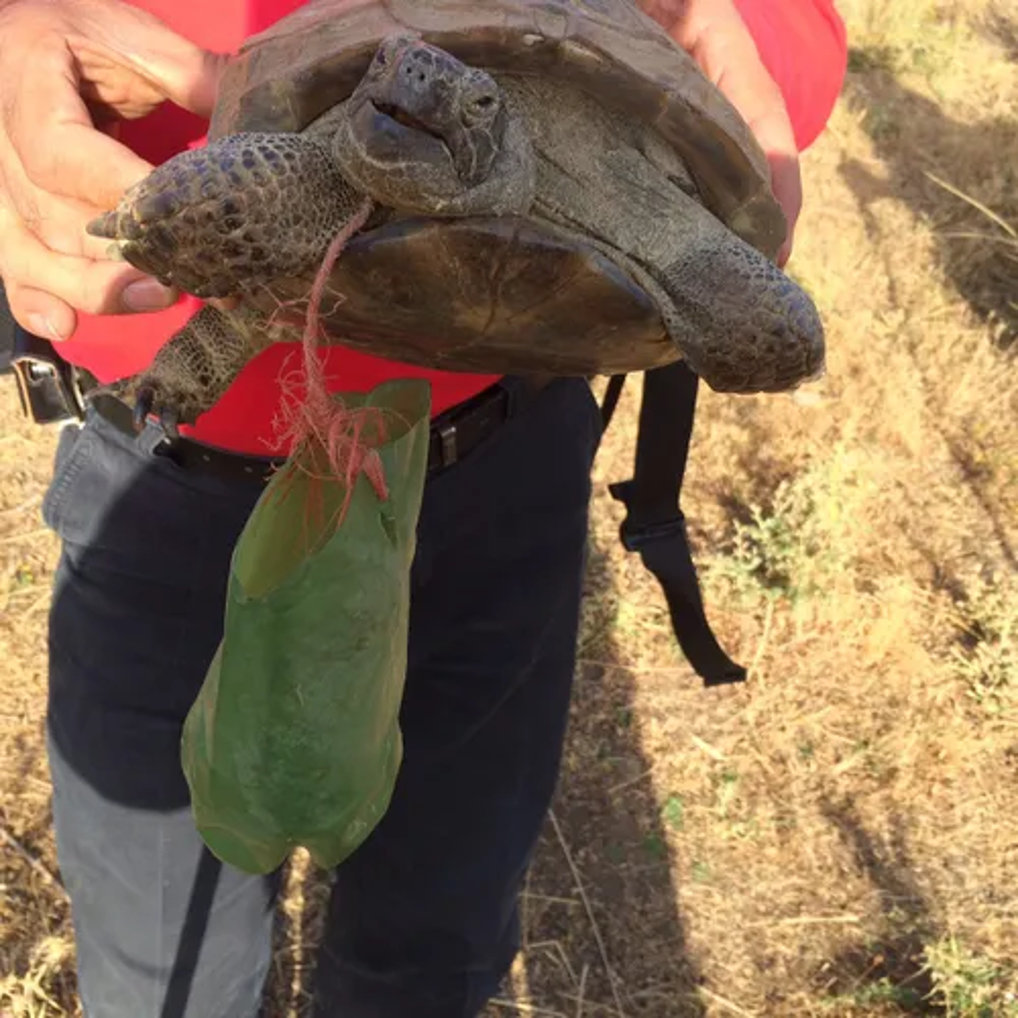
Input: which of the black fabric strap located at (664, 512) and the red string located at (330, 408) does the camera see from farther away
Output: The black fabric strap sits farther back.
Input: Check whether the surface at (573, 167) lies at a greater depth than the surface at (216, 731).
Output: yes
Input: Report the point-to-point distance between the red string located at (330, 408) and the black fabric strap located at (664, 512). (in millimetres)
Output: I'd say 445 mm.
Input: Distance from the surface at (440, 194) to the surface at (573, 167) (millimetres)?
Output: The distance is about 148 mm.
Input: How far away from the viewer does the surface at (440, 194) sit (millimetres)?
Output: About 915 mm from the camera.
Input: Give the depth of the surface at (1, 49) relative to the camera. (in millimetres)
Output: Close to 892 mm.
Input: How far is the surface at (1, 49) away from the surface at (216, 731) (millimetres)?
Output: Best guess: 378 mm.
